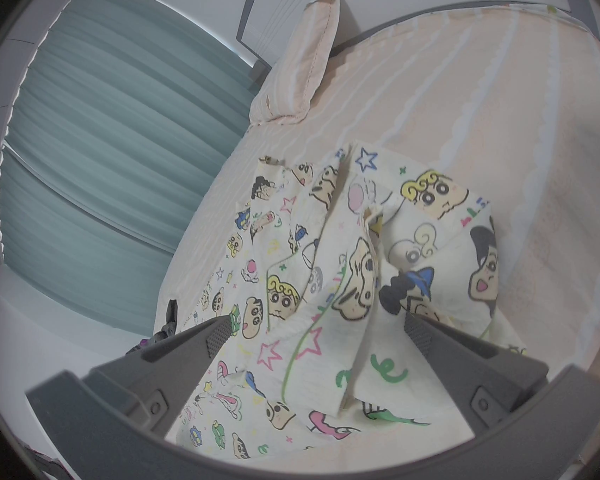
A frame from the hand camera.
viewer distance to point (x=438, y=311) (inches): 3.2
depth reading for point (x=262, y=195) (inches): 12.2
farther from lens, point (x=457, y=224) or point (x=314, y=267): point (x=314, y=267)
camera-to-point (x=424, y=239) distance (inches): 4.3
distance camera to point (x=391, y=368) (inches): 3.4
